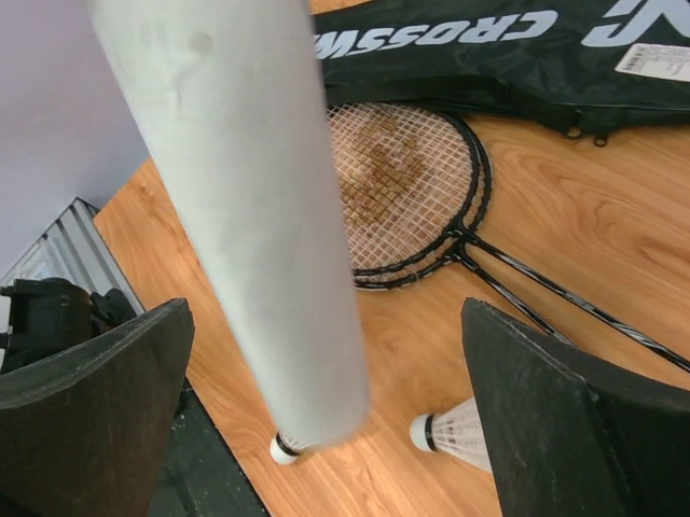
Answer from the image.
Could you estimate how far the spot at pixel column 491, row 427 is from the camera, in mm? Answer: 125
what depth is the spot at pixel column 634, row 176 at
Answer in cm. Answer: 37.2
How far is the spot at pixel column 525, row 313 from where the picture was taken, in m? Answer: 0.356
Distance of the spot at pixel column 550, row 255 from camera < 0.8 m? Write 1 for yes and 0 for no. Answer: 1
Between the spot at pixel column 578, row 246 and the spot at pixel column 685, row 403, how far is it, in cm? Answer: 32.9
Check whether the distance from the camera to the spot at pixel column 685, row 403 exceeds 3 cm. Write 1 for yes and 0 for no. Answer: 1
